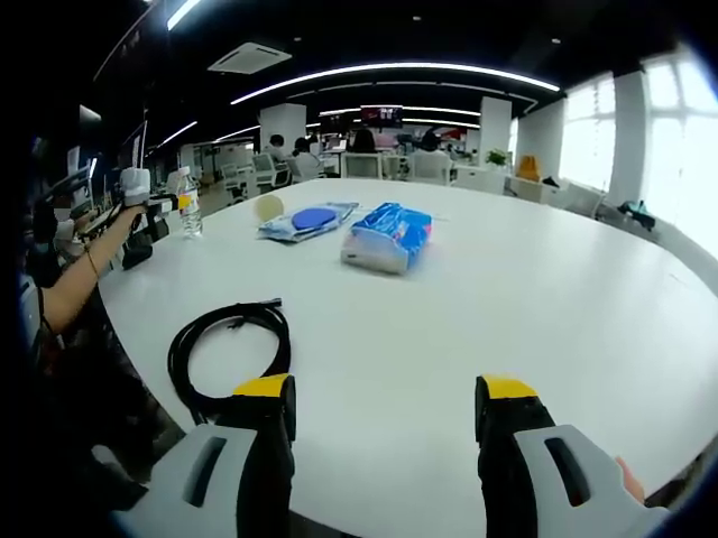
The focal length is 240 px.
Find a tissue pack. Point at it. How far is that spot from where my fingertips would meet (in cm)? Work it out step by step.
Where the fingertips would meet: pixel (394, 368), depth ≈ 12.8 cm
Tissue pack: pixel (387, 238), depth ≈ 30.4 cm
Forward = object depth - fingertip depth = 30.4 - 12.8 = 17.6 cm
Right of the fingertips ≈ 0.5 cm
Down from the fingertips ≈ -9.9 cm
Distance = √(forward² + right² + down²) = √(17.6² + 0.5² + (-9.9)²) = 20.2 cm
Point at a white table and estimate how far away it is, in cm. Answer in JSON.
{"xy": [526, 302], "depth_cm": 25.7}
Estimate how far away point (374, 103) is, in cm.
444.2
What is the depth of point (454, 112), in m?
4.34
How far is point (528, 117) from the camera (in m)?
3.32
